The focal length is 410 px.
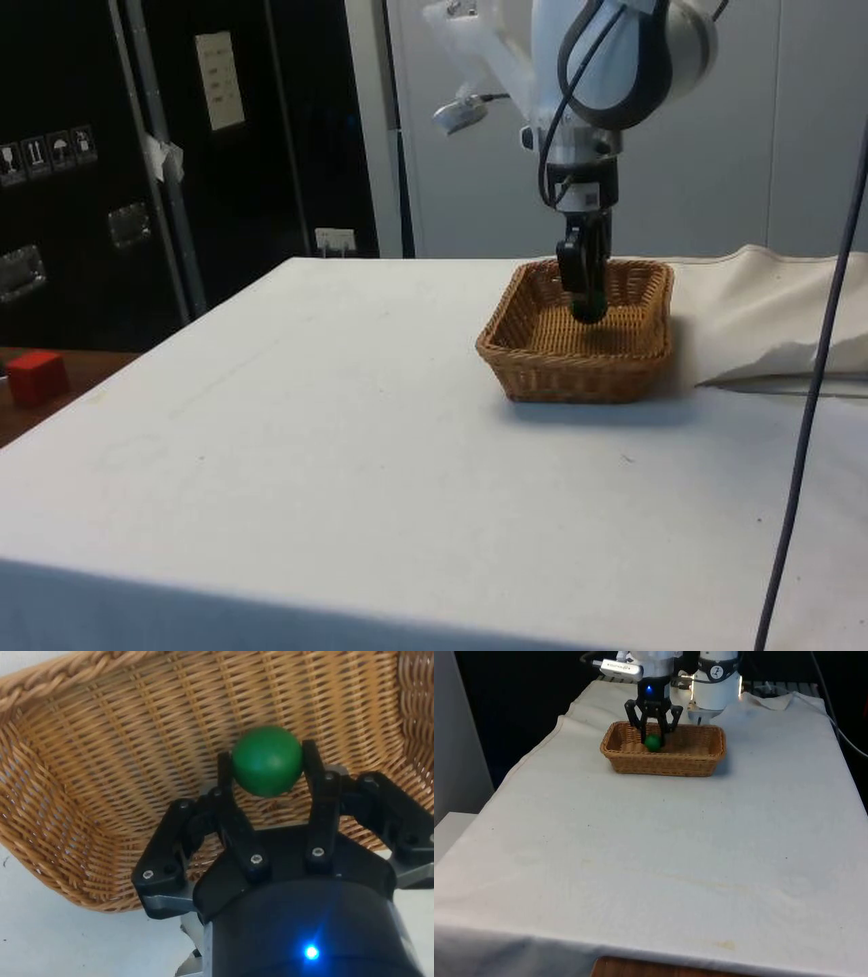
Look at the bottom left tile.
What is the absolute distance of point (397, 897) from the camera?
1.386 feet

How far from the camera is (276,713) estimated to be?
0.270 meters

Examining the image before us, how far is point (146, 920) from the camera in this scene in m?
0.438

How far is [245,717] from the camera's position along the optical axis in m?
0.270

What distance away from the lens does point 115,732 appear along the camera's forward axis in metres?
0.270

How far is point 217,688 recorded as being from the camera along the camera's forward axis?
25.6 centimetres

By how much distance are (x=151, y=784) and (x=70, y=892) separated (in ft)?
0.324

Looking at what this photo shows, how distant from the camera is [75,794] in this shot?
0.990 ft

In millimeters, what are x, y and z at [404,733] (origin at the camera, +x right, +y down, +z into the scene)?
(128, -60, 284)

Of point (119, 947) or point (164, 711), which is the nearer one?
point (164, 711)

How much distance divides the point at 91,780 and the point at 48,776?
0.093 feet

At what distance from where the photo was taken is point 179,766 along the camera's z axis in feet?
0.956

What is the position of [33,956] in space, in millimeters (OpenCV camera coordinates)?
(-210, 153, 473)

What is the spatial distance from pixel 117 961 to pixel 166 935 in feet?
0.256

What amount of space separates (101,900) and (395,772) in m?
0.241

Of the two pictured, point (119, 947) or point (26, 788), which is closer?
point (26, 788)

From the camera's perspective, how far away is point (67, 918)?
0.428m

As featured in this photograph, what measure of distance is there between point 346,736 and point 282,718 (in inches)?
1.91

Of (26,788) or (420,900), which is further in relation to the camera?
(420,900)

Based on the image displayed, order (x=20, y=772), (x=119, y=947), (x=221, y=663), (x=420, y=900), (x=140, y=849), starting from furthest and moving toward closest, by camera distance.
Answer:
(x=119, y=947) > (x=420, y=900) > (x=140, y=849) > (x=20, y=772) > (x=221, y=663)

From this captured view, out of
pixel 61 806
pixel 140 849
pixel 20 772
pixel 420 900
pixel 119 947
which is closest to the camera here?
pixel 20 772

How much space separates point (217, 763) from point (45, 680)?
0.415 ft

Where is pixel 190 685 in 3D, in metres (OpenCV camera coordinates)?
(-0.017, -0.083, 0.254)
